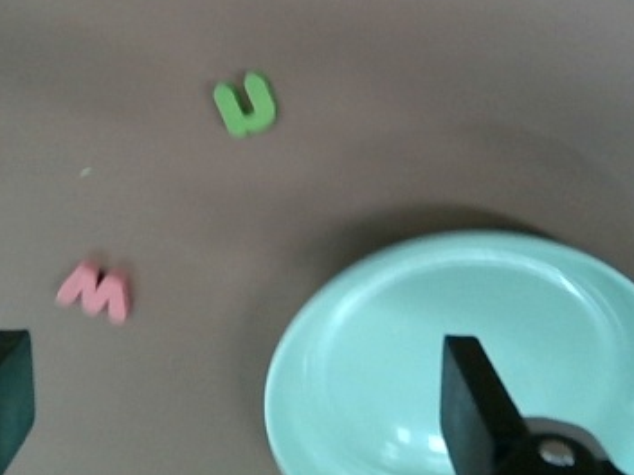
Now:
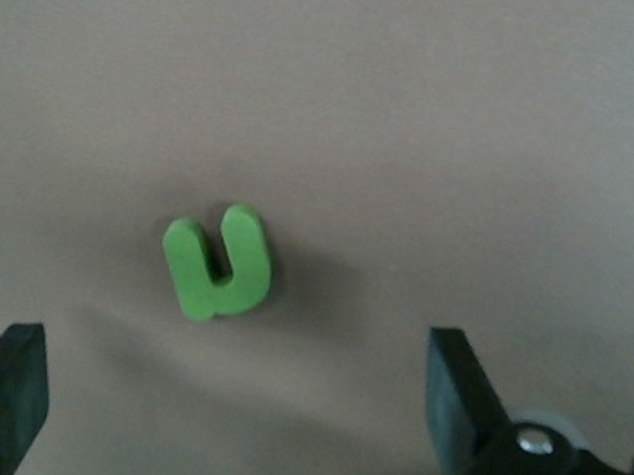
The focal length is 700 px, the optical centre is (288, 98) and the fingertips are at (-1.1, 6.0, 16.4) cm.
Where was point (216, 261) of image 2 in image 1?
[244, 103]
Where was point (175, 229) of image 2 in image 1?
[219, 88]
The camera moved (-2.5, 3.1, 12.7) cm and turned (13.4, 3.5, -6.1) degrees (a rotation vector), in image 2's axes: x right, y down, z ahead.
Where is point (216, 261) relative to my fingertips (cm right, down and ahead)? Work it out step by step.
In image 1: (244, 103)
Lens distortion: small, but the point shifts too little to triangulate reliably
Depth ≈ 17.5 cm
Right of the camera = (x − centre x) × depth ÷ focal length = (216 − 288) × 17.5 ÷ 700 = -1.8 cm
Down from the camera = (y − centre y) × depth ÷ focal length = (261 − 98) × 17.5 ÷ 700 = 4.1 cm
Offset = (right, down, depth) − fingertips = (-1.8, 4.1, 17.5) − (-1.1, 6.0, 16.4) = (-0.7, -1.9, 1.1) cm
If I closed now, would that point be between the fingertips? maybe
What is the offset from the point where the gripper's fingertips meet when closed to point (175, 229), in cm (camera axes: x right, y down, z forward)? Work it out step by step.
In image 1: (219, 88)
Lens distortion: small, but the point shifts too little to triangulate reliably
Depth ≈ 17.1 cm
Right of the camera = (x − centre x) × depth ÷ focal length = (175 − 288) × 17.1 ÷ 700 = -2.8 cm
Down from the camera = (y − centre y) × depth ÷ focal length = (229 − 98) × 17.1 ÷ 700 = 3.2 cm
Offset = (right, down, depth) − fingertips = (-2.8, 3.2, 17.1) − (-1.1, 6.0, 16.4) = (-1.7, -2.8, 0.7) cm
If I closed now, would that point be between the fingertips? no
